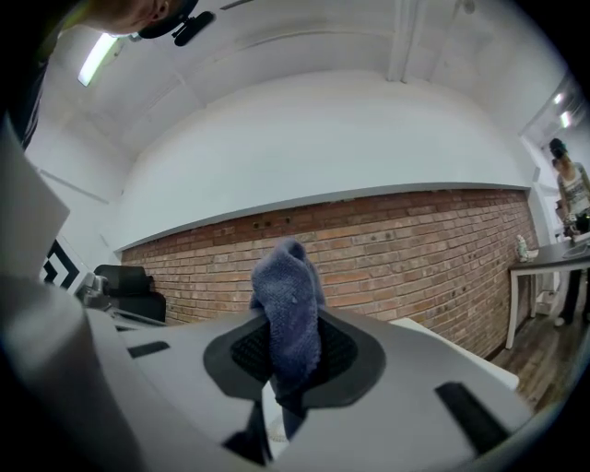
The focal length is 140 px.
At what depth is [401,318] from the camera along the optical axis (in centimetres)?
57.2

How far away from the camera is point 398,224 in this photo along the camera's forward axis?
68.5 cm

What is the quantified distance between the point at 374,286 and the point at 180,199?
1.37m

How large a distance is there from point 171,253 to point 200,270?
0.39 meters

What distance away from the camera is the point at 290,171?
704 mm

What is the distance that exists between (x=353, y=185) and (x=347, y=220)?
0.19 metres

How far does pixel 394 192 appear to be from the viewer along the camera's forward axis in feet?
2.19

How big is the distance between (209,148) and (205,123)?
0.56 metres

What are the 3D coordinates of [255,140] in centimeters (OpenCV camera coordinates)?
(-29.5, -64.7, 81.2)

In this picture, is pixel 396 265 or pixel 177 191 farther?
pixel 177 191

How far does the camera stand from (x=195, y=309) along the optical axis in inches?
30.24

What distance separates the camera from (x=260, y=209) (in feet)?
2.40

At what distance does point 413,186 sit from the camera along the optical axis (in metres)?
0.61

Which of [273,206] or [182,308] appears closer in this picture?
[273,206]

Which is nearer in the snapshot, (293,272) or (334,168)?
(293,272)

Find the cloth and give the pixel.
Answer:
[287, 313]

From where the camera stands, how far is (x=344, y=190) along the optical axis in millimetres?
635

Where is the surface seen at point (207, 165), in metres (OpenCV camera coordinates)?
(-0.664, -0.514, 0.842)
